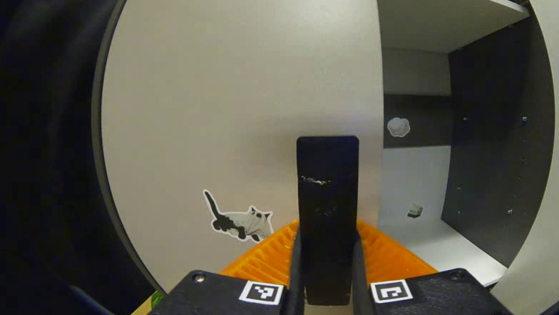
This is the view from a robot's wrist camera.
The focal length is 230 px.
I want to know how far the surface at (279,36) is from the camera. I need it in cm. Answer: Roughly 12.9 cm.
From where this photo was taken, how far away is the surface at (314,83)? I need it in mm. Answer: Roughly 133 mm.
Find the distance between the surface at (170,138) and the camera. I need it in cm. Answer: Roughly 15.9 cm.
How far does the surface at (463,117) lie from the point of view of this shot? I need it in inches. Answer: Roughly 12.5 in.
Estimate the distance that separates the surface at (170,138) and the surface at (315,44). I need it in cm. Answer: Roughly 12.8 cm.
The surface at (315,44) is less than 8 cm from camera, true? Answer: No.
